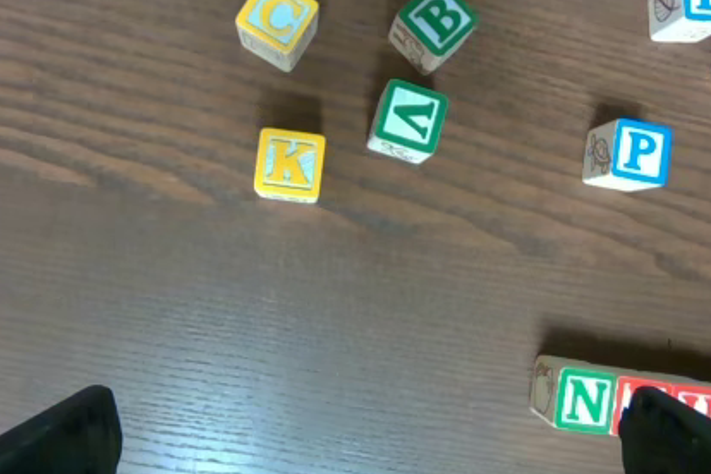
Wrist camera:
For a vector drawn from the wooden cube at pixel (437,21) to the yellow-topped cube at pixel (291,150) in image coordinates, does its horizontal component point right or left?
Left.
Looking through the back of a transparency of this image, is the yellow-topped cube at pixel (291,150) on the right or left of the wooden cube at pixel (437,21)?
Right.
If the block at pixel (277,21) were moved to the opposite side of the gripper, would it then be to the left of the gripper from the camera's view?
No.
